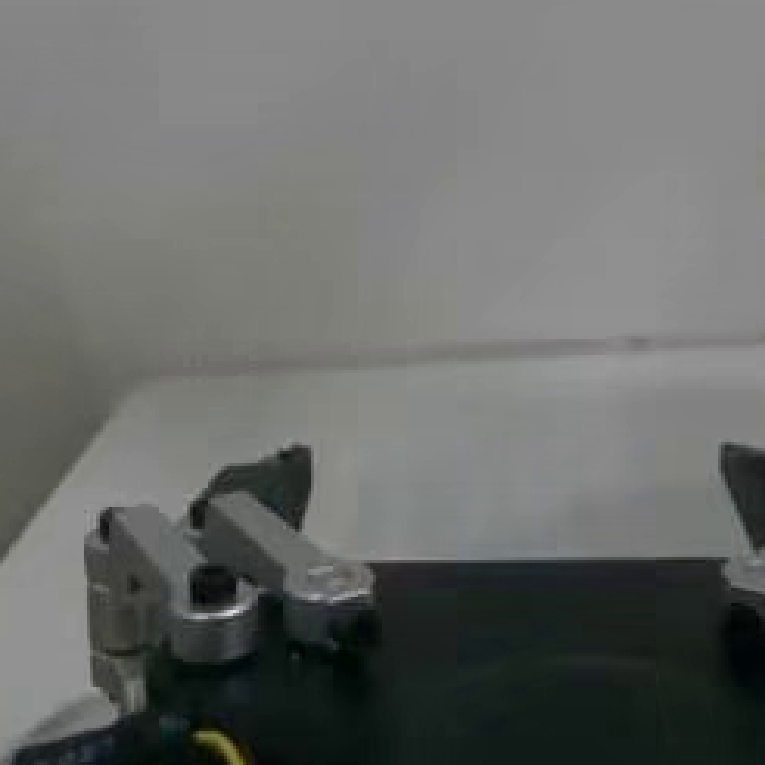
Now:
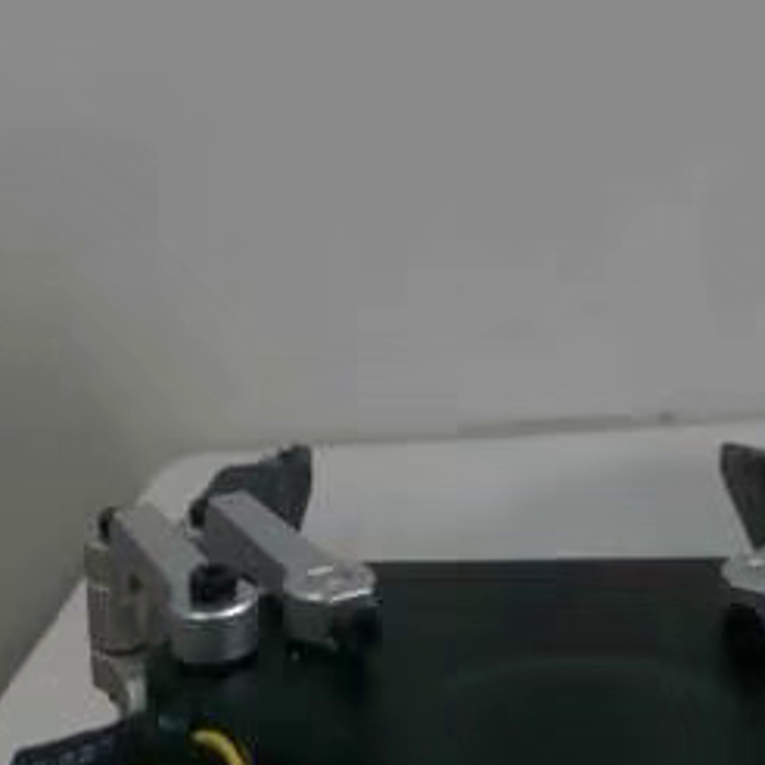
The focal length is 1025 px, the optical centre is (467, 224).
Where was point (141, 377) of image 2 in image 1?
[107, 299]
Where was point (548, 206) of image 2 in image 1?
[522, 127]
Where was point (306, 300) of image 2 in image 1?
[275, 221]
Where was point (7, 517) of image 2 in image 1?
out of view
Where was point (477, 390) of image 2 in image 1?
[448, 313]
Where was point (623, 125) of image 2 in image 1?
[599, 45]
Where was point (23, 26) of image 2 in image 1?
out of view
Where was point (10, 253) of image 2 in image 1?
out of view
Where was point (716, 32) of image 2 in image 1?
out of view
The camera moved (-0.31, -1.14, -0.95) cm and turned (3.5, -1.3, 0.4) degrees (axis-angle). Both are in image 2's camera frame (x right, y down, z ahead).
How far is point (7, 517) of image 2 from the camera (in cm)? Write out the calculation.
Same point in image 1: out of view, so can't triangulate
Depth by eye ≈ 75.2 cm
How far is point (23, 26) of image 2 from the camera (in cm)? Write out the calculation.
Same point in image 1: out of view, so can't triangulate
Depth by eye ≈ 66.5 cm
